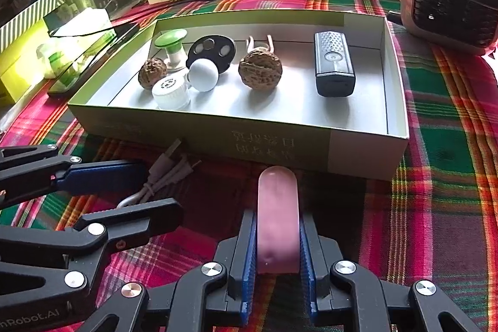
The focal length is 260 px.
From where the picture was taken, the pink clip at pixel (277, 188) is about 11.5 cm away.
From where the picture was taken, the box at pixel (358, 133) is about 11.4 cm away.
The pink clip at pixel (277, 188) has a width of 1.7 cm.
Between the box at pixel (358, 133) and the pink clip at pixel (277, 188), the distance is 4.4 cm.
